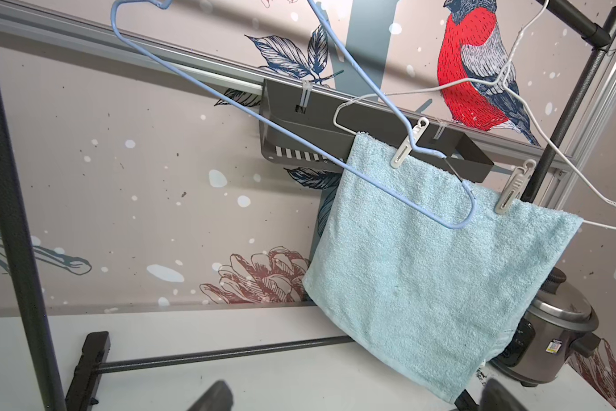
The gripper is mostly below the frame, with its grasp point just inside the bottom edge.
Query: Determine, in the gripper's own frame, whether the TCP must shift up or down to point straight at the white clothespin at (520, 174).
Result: Down
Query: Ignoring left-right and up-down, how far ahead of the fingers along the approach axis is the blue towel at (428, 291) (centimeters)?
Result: Around 30.4 centimeters
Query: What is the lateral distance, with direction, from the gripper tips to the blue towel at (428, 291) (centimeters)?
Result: Right by 11.5 centimeters
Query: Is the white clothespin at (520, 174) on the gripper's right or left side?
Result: Right
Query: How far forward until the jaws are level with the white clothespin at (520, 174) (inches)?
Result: Around 11.1 inches
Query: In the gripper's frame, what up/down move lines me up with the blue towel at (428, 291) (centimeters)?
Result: Down by 21.0 centimeters
